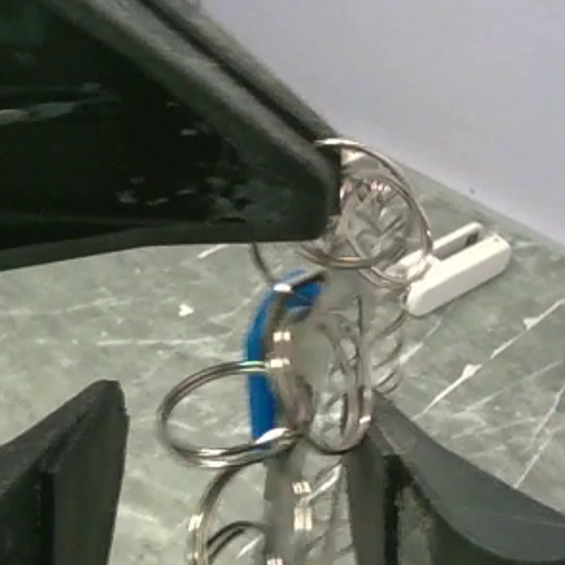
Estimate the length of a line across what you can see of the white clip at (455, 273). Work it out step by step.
Actual size ≈ 4.4 cm
Edge pixels: (438, 241), (466, 292)
Apparent size = √((466 - 438)² + (292 - 241)²) = 58 px
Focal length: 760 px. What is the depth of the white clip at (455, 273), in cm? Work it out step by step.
Depth = focal length × actual size / apparent size = 760 × 4.4 / 58 = 57.7 cm
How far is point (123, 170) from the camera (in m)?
0.10
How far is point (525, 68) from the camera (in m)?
0.60
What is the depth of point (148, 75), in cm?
9.7
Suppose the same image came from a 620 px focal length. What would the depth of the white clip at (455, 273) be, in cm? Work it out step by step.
Depth = focal length × actual size / apparent size = 620 × 4.4 / 58 = 47.0 cm
